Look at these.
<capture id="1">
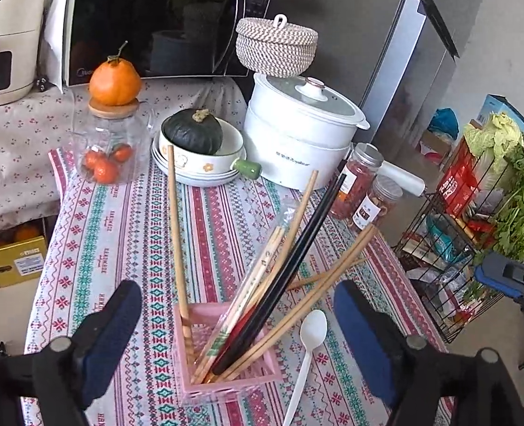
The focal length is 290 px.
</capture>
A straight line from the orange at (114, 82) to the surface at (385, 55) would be 61.5 cm long.
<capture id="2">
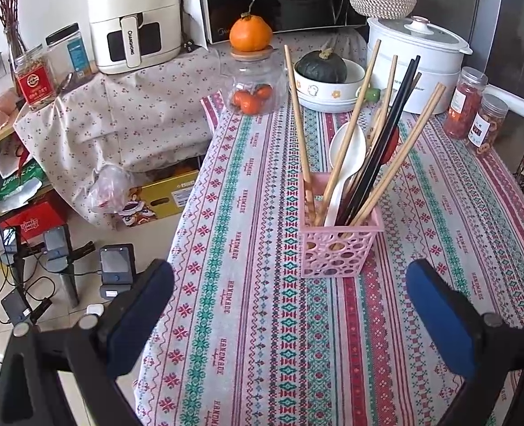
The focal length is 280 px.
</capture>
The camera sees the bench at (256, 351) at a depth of 26.4 cm.
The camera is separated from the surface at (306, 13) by 55.3 cm.
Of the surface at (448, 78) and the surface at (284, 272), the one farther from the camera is the surface at (448, 78).
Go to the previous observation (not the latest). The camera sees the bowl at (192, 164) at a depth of 44.9 cm.
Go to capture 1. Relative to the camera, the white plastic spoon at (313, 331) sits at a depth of 34.7 cm.
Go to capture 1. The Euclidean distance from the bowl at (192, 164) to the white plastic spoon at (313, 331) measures 30.7 cm.
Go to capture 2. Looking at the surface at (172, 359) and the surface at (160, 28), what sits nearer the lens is the surface at (172, 359).
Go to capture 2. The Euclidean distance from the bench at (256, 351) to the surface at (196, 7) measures 66.2 cm.
